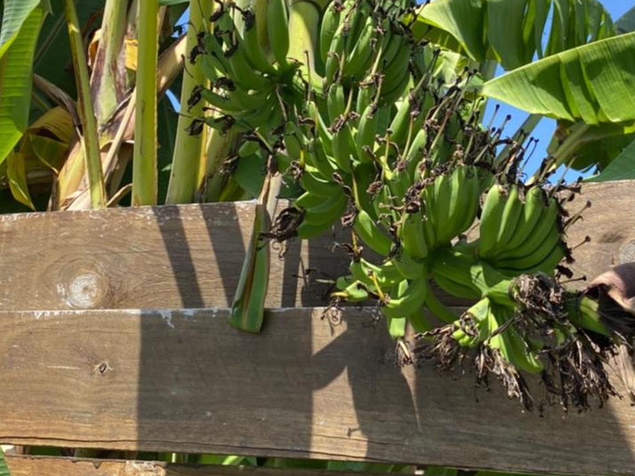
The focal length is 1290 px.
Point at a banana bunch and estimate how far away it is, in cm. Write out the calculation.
Position in the image: (402, 175)
Edge pixels: (222, 3), (562, 364)
Size in the image = √((562 − 222)² + (364 − 3)²) = 496 px
Physical size ≈ 50.6 cm
Depth = focal length × physical size ÷ size in the image = 1290 × 50.6 ÷ 496 = 131.6 cm
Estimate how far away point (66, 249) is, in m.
1.74
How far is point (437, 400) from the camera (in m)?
1.40
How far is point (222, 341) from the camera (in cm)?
152.9
